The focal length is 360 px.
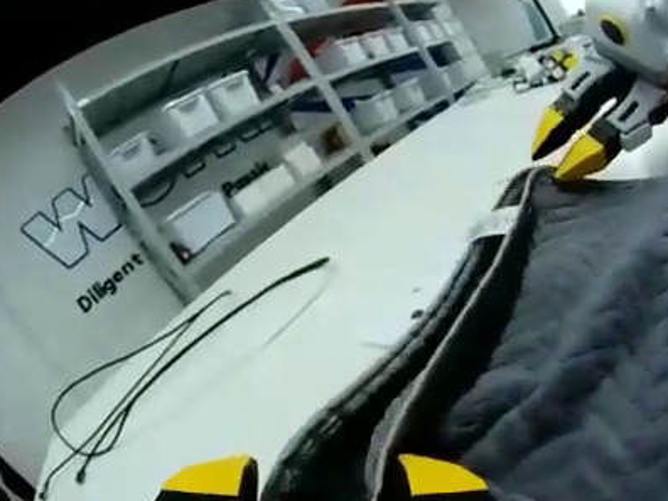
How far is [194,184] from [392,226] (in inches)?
90.01

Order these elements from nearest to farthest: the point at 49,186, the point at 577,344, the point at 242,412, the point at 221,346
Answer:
the point at 577,344, the point at 242,412, the point at 221,346, the point at 49,186

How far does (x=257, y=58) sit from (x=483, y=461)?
3262 mm

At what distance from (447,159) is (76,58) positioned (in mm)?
2835

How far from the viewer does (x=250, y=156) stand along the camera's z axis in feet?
8.86

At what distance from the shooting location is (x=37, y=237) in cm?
172.1

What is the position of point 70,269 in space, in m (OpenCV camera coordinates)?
(-1.689, 0.055, 1.842)

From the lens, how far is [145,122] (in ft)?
7.18

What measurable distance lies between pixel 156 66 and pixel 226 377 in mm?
2052

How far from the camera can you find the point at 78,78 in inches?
75.64

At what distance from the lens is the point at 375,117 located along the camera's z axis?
9.589 feet

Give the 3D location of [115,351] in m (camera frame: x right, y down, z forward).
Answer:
(-1.428, 0.615, 1.948)

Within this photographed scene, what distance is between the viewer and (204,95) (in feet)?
6.15

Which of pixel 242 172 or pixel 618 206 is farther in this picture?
pixel 242 172

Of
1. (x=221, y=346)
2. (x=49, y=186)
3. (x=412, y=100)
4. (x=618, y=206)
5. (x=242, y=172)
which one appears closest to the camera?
(x=618, y=206)

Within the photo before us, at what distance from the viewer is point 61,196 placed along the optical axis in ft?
6.05

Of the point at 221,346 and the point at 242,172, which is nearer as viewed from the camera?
the point at 221,346

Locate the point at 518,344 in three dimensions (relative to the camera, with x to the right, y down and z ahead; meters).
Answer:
(0.090, 0.043, 0.152)

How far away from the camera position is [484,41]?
4617 millimetres

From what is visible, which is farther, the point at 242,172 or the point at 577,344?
the point at 242,172

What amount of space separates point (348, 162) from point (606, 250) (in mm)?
2961

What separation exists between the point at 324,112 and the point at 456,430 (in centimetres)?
324.2

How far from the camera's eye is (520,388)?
0.12 metres
